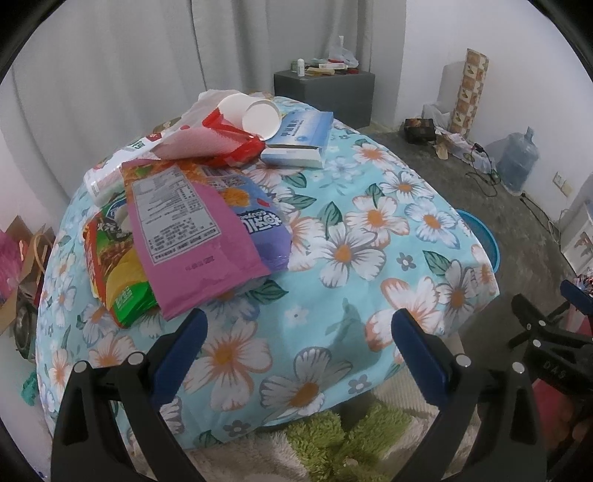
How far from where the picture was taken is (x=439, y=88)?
1.221m

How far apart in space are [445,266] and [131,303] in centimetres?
27.2

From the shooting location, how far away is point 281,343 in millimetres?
139

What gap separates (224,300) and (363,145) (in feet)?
0.895

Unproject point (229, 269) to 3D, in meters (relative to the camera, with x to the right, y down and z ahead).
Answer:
(-0.045, 0.014, 0.149)

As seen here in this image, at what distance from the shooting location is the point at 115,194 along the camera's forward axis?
0.261 m

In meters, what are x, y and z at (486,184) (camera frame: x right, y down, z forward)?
(1.196, -0.410, 1.023)

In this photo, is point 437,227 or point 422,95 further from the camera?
point 422,95

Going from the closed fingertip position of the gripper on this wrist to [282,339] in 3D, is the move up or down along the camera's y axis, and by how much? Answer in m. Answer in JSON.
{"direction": "down", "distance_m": 0.024}

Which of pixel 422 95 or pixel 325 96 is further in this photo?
pixel 422 95

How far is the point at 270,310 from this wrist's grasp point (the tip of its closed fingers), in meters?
0.031

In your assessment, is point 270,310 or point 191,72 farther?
point 191,72

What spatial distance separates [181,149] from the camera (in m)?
0.205

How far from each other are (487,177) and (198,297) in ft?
5.574

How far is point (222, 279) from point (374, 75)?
1.531m

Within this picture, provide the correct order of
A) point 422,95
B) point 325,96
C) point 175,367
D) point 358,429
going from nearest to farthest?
point 175,367
point 358,429
point 325,96
point 422,95

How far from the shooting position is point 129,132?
30.62 inches

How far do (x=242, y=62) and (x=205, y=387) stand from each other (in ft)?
4.190

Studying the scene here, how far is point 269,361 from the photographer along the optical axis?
0.433ft

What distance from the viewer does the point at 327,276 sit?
0.552 ft

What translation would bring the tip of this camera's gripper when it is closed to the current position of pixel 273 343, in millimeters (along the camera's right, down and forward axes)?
(-15, 26, 9)

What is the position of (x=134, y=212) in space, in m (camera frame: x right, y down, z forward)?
(-0.138, -0.031, 0.157)

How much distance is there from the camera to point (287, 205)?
22.0 centimetres

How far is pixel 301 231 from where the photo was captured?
19.6 cm

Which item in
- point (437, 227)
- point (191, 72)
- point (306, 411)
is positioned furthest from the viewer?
point (191, 72)

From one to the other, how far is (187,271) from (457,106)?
1834 mm

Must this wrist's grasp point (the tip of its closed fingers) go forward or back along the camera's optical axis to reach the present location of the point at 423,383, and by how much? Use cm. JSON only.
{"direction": "back", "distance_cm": 6.4}
